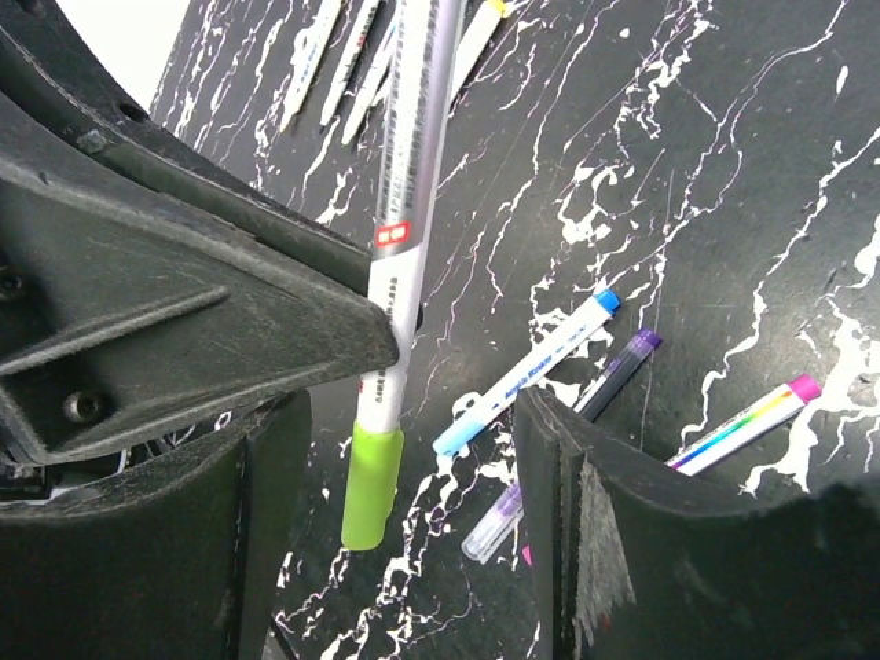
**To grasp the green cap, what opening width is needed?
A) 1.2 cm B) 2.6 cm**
A

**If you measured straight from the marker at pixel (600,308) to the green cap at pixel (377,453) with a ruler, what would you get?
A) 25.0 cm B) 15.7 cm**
B

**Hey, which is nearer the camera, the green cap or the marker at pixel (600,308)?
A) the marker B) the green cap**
B

